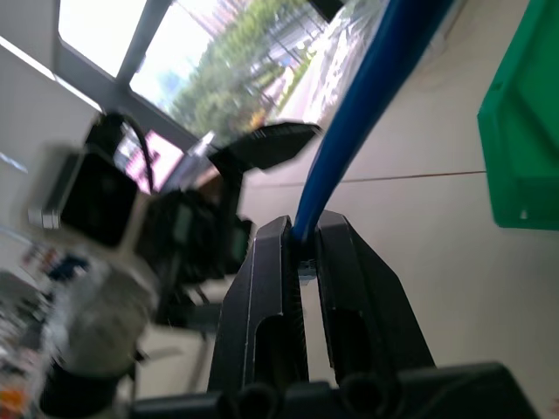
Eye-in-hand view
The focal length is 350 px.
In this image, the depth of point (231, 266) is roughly 19.1 centimeters.
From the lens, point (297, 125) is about 19.3 centimeters away.
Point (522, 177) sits 19.6 centimeters from the camera.
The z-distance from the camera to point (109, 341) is 24.5 centimeters.
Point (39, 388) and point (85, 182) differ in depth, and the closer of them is point (85, 182).
